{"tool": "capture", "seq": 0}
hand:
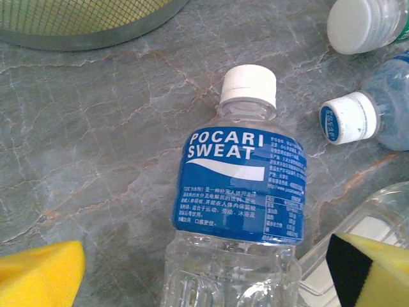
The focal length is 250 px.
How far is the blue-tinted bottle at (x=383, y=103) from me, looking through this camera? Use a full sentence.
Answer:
The blue-tinted bottle at (x=383, y=103) has a depth from the camera of 6.0 in.
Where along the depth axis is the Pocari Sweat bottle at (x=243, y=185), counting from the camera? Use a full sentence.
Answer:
Relative to the camera, the Pocari Sweat bottle at (x=243, y=185) sits at a depth of 3.9 in.
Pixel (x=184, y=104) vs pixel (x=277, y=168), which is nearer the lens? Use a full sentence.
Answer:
Pixel (x=184, y=104) and pixel (x=277, y=168) differ in depth, and the closer of them is pixel (x=277, y=168).
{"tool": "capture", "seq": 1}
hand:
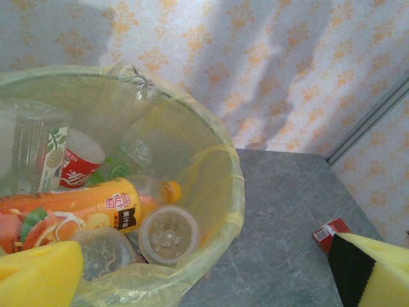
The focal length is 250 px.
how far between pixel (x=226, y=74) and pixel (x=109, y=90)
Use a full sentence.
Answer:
Between pixel (x=226, y=74) and pixel (x=109, y=90), the distance is 12.4 in.
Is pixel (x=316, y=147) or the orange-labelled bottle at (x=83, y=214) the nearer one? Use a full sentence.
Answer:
Checking pixel (x=316, y=147) against the orange-labelled bottle at (x=83, y=214), the one with less depth is the orange-labelled bottle at (x=83, y=214).
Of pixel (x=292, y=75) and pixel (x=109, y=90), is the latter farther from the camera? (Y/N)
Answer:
N
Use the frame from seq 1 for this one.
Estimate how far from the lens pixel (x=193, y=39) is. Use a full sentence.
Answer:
Pixel (x=193, y=39) appears at a camera distance of 19.2 in.
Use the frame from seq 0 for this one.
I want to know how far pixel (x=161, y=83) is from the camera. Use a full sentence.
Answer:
The distance from the camera to pixel (x=161, y=83) is 6.8 in.
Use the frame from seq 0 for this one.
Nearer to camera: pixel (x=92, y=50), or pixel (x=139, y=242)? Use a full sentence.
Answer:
Between pixel (x=92, y=50) and pixel (x=139, y=242), the lens is nearest to pixel (x=139, y=242).
